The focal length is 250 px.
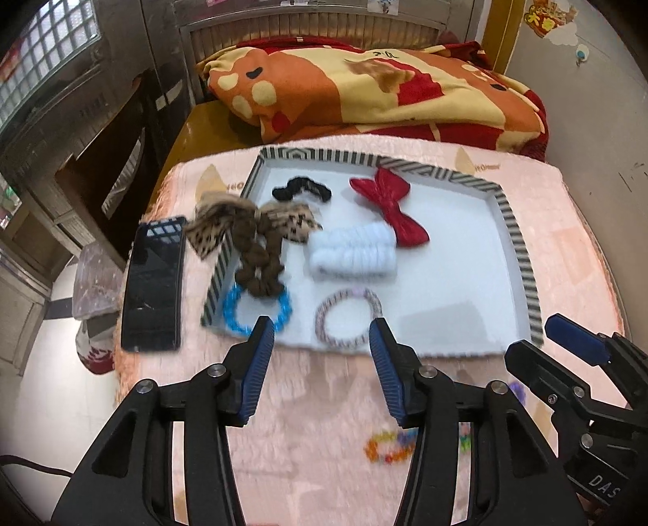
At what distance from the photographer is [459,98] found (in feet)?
0.943

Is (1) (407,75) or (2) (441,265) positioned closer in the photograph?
(2) (441,265)

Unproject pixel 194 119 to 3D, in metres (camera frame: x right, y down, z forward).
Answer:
(-0.270, -0.303, 0.414)

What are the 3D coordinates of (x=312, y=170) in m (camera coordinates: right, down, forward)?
(-0.015, -0.119, 0.308)

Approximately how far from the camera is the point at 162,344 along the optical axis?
0.194m

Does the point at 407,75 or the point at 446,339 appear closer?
the point at 446,339

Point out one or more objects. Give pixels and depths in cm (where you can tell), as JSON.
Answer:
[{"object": "black scrunchie", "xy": [299, 187], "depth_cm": 26.2}, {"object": "blue bead bracelet", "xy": [236, 312]}, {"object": "striped hair tie", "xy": [348, 320]}, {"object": "brown scrunchie", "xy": [258, 239], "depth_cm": 23.1}, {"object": "black phone", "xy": [155, 283], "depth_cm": 22.2}, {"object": "red bow", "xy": [391, 206], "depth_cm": 25.5}]

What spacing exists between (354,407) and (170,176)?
0.346 meters

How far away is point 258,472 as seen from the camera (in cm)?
15.2

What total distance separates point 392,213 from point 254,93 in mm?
225

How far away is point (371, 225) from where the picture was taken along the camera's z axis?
0.224 meters

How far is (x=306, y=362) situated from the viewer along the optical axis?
20.3 cm

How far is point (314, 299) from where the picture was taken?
22.8 cm

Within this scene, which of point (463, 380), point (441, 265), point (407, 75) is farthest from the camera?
point (407, 75)

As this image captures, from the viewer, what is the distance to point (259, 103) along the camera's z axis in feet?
0.865

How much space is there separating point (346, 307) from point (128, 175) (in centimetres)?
43.9

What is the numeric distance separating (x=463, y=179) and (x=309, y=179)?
0.667 feet

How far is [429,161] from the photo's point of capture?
0.320m
